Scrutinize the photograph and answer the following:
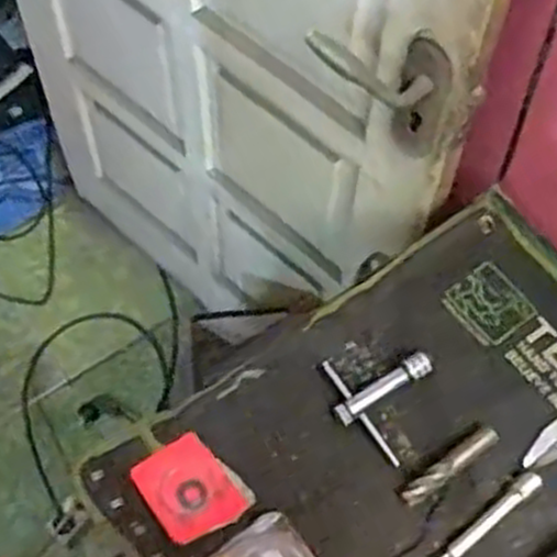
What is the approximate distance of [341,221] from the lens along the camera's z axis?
1082 mm

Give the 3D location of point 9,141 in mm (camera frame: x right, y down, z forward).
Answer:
(-563, -287, 1863)

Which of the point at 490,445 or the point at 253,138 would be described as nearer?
the point at 490,445

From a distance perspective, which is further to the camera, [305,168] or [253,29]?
[305,168]

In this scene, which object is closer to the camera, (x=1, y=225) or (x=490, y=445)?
(x=490, y=445)

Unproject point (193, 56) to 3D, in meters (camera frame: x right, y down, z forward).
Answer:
(-0.108, -0.284, 1.136)

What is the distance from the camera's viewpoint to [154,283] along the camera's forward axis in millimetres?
1673

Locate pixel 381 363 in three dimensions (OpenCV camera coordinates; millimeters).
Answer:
(99, 81, 835)

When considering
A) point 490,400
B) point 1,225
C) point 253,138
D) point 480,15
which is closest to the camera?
point 480,15

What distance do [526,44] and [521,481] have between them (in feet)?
1.36

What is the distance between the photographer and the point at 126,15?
3.924 feet

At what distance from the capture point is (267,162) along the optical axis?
1.21 meters

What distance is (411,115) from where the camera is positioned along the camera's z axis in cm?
86.0

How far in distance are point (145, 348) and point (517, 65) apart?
0.97 m

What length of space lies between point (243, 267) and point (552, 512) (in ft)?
2.51

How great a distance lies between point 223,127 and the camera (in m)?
1.21

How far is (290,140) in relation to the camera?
115.5cm

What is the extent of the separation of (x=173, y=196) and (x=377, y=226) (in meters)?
0.51

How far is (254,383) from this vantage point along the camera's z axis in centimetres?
82.2

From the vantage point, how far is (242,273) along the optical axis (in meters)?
1.44

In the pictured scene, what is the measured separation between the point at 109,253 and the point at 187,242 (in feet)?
0.80

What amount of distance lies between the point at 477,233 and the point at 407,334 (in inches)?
5.46

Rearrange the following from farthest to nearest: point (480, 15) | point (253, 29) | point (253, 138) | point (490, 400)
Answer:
point (253, 138), point (253, 29), point (490, 400), point (480, 15)
